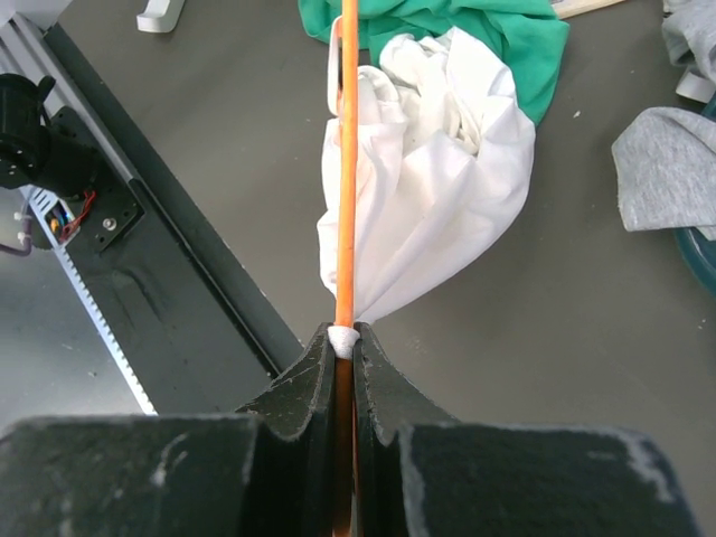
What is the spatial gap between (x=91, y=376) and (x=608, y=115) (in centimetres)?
54.0

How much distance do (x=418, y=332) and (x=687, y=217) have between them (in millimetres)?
197

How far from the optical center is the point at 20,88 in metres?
0.400

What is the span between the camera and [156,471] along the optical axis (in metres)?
0.031

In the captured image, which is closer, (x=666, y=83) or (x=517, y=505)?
(x=517, y=505)

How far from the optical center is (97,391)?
445mm

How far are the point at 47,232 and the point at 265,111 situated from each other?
0.301 m

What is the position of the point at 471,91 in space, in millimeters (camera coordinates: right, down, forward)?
(85, -136, 327)

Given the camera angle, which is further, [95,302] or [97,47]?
[97,47]

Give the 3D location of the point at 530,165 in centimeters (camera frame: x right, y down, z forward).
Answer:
(12.9, -8.0, 32.5)

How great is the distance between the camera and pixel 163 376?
42.3 centimetres

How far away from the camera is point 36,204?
52.4cm

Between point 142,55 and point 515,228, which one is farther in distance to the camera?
point 142,55

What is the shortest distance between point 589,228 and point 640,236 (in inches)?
1.39

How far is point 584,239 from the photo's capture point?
335 millimetres

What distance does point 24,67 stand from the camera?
574 mm

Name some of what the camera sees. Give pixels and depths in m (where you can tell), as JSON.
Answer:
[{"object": "table", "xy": [604, 336], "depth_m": 0.319}, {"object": "hanger", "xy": [347, 169]}, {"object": "green garment", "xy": [492, 25], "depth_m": 0.346}]

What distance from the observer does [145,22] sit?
1.587ft
